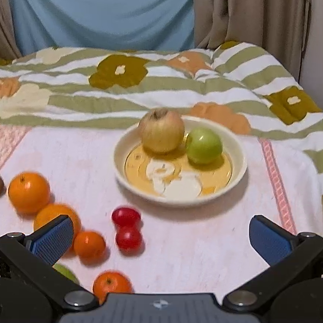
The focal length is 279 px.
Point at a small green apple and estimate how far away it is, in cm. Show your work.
Location: (204, 145)
Endpoints: (185, 146), (222, 146)
Apparent size = 222 - 185 = 37 px
Physical size: about 5.5 cm
Depth = focal length * physical size / apparent size = 279 * 5.5 / 37 = 41.5 cm
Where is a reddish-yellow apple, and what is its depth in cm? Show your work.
Location: (161, 130)
Endpoints: (156, 108), (168, 154)
Apparent size = sqrt((168 - 156)^2 + (154 - 108)^2) = 48 px
Physical size: about 7.3 cm
Depth = focal length * physical size / apparent size = 279 * 7.3 / 48 = 42.4 cm
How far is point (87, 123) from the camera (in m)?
0.869
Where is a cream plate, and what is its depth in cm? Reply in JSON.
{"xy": [234, 180], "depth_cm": 36.5}
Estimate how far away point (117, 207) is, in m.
0.334
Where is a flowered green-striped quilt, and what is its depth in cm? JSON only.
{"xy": [118, 87], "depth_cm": 102.3}
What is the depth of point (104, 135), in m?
0.496
